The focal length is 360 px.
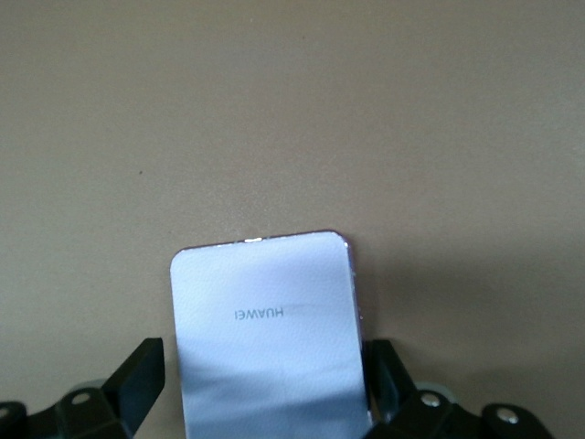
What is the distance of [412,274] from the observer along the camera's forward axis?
149mm

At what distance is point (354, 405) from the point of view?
13.5 cm

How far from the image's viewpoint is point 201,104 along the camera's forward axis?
0.564 feet

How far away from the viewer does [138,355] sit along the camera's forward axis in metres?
0.132

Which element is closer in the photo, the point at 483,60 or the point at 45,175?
the point at 483,60

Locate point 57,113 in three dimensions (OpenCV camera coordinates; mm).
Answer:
(-124, -56, 183)

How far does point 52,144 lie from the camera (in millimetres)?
182

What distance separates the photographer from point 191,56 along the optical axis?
0.576 feet

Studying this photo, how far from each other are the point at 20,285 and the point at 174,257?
0.091m

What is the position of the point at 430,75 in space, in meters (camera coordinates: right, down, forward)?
(0.060, -0.065, 0.157)

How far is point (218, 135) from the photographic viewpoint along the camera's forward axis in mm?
169

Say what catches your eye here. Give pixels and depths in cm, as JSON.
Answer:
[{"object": "phone", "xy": [267, 338], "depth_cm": 14.1}]

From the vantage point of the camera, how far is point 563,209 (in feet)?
0.467

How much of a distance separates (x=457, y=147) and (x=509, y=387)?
0.327 feet

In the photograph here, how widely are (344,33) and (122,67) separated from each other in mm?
114

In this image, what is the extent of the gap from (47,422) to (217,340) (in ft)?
0.194

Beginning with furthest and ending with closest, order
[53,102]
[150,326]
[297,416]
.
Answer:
[53,102] > [150,326] > [297,416]

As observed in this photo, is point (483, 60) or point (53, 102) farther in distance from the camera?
point (53, 102)
